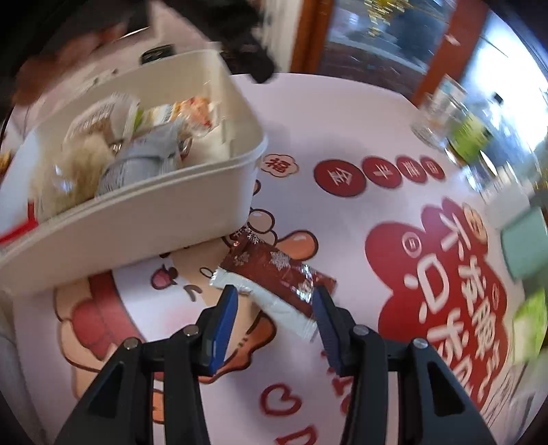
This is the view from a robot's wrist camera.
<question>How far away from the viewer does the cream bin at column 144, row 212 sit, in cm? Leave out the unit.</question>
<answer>9.5</answer>
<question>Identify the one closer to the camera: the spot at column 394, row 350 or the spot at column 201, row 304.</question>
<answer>spot at column 394, row 350</answer>
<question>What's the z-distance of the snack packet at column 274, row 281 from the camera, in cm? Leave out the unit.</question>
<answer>14.3</answer>
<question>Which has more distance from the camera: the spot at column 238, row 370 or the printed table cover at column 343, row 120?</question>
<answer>printed table cover at column 343, row 120</answer>
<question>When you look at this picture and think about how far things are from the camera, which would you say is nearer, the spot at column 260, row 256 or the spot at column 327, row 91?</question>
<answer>spot at column 260, row 256</answer>
